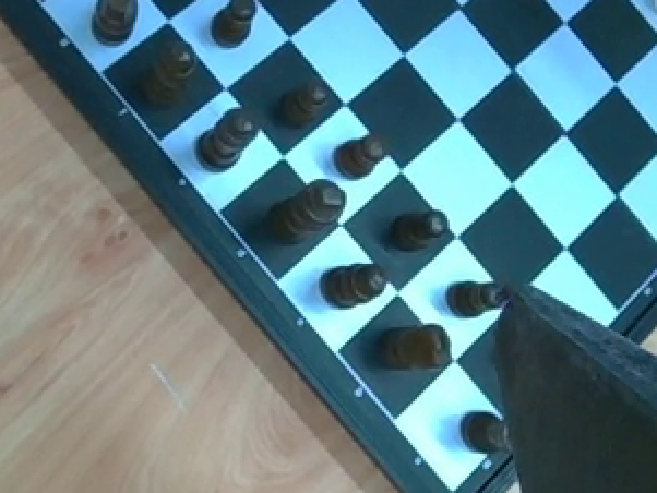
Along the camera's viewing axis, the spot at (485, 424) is 380 millimeters out.
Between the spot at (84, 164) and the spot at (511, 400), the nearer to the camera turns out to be the spot at (511, 400).
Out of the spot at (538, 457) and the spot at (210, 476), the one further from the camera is the spot at (210, 476).
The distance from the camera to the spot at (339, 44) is 392 millimeters.
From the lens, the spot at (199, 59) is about 372 millimeters away.
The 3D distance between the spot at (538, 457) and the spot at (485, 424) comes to 250 millimeters.
